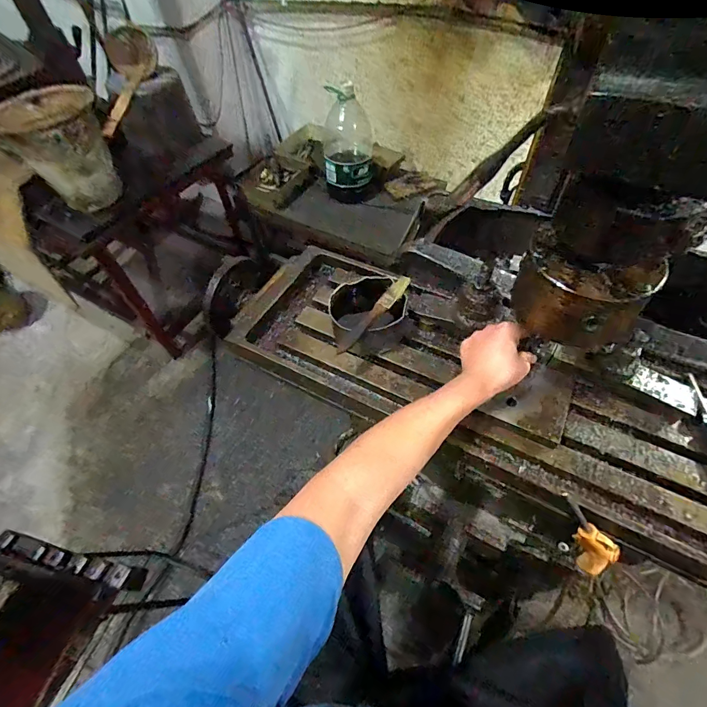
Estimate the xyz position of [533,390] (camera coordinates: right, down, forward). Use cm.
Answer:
(22.8, 4.7, 48.4)

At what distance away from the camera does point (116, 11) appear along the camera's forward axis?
1.80 metres

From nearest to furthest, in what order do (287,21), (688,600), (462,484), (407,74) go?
(462,484) < (688,600) < (407,74) < (287,21)

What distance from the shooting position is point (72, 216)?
4.010 feet

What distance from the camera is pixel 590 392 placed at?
0.49m

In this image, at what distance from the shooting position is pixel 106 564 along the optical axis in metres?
0.59

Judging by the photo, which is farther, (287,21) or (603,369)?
(287,21)

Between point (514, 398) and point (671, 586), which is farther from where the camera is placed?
point (671, 586)

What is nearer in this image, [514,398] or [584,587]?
[514,398]

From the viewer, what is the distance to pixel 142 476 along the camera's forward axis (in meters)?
1.40

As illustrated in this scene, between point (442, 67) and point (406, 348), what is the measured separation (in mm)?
1341

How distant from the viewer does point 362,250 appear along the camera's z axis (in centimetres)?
129.9

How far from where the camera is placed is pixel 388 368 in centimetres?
53.5

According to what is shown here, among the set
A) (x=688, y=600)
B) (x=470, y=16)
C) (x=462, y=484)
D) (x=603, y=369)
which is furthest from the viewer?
(x=470, y=16)

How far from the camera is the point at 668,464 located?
1.445 feet

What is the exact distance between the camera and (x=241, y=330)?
0.59m

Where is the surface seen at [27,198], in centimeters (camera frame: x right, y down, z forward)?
(-88.6, -42.0, 106.0)

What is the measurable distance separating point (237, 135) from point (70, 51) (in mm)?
739

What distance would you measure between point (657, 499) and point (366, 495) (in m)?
0.34

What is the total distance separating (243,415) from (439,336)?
1.06m

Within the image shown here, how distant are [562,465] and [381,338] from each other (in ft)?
0.90

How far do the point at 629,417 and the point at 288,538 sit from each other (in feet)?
1.47

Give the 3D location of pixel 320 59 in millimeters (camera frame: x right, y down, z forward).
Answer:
(-130, -1188, 1571)
